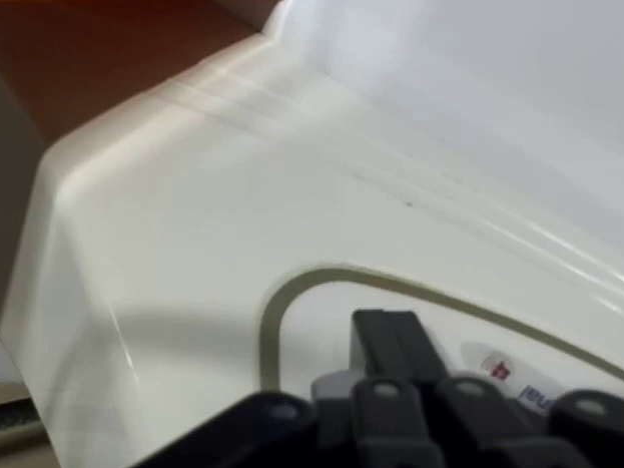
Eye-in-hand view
I need to know: is point (x=328, y=394) nearer the camera than point (x=250, y=266) is? Yes or no? Answer: Yes
Tell me how much more distant point (x=105, y=5) is than the panel seen at (x=313, y=326). (in cm) Digits only. Answer: 7.0
The panel seen at (x=313, y=326) is how far from point (x=328, y=394)? (in cm) Digits only. Answer: 2.2
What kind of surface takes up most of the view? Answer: It is a smooth, glossy, off-white surface with moulded edges.
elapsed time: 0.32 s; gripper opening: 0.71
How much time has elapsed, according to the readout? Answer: 0.32 s
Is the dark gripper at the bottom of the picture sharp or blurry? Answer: Blurry
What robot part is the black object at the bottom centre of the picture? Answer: Gripper
